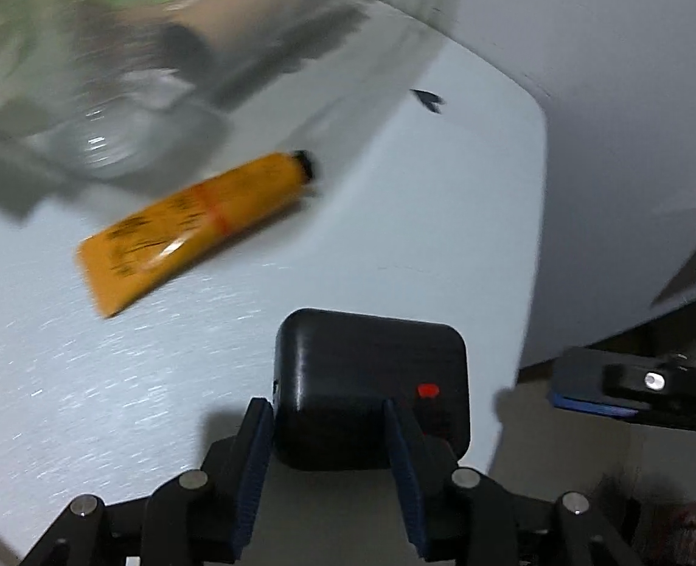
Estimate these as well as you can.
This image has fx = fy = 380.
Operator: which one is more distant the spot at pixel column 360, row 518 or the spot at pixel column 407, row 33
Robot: the spot at pixel column 407, row 33
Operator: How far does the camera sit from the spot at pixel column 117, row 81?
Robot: approximately 13.1 centimetres
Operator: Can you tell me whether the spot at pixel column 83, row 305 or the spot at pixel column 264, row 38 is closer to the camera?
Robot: the spot at pixel column 83, row 305
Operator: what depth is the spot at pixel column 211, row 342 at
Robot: approximately 13.8 centimetres
